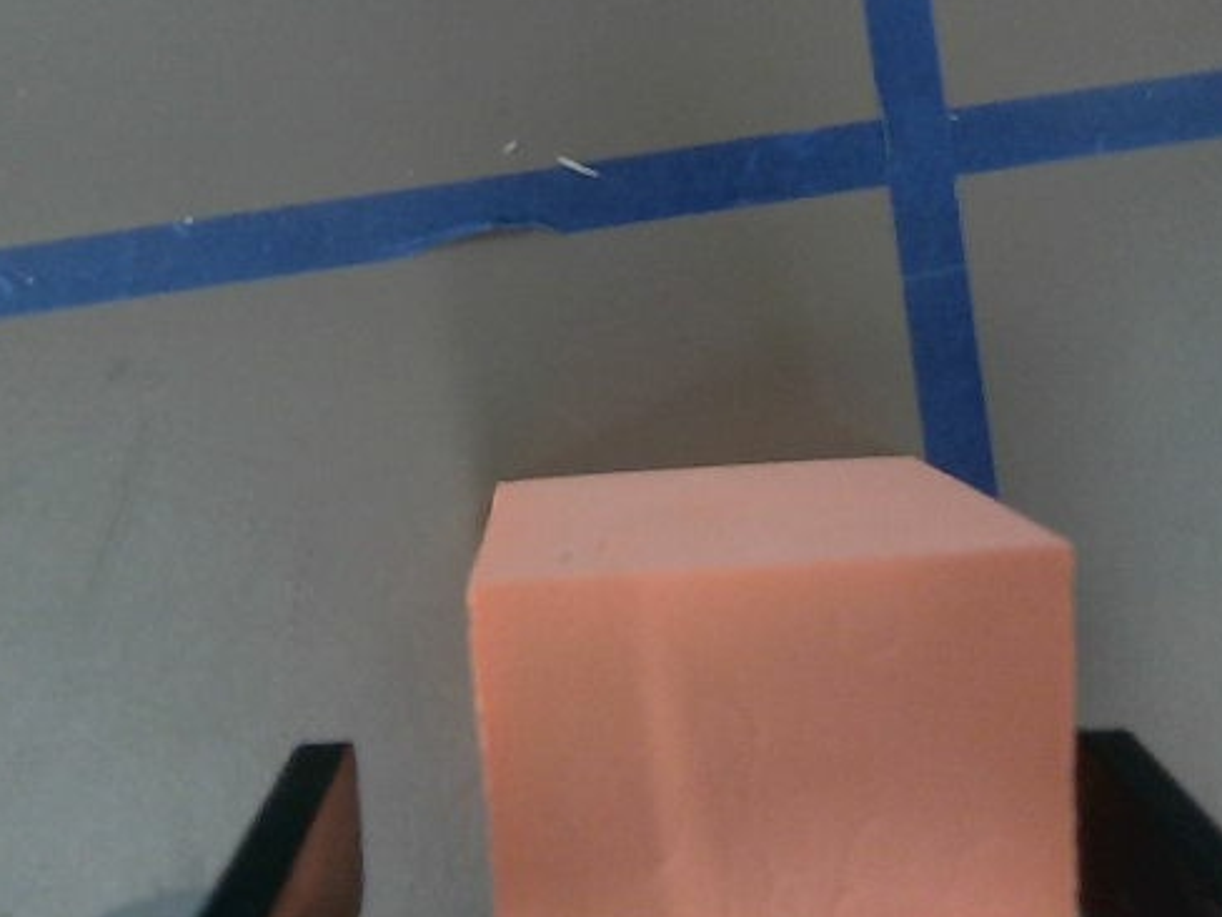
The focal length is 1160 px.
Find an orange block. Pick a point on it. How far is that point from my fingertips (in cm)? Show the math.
Where the fingertips would meet: pixel (705, 763), depth ≈ 16.0 cm
Orange block: pixel (777, 690), depth ≈ 11.1 cm
Ahead = object depth − fingertip depth = 11.1 − 16.0 = -4.9 cm
Right of the fingertips ≈ 0.3 cm
Down from the fingertips ≈ -2.5 cm
Distance = √(ahead² + right² + down²) = √((-4.9)² + 0.3² + (-2.5)²) = 5.5 cm
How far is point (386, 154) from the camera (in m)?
0.169
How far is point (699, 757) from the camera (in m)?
0.111
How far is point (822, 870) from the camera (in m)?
0.112
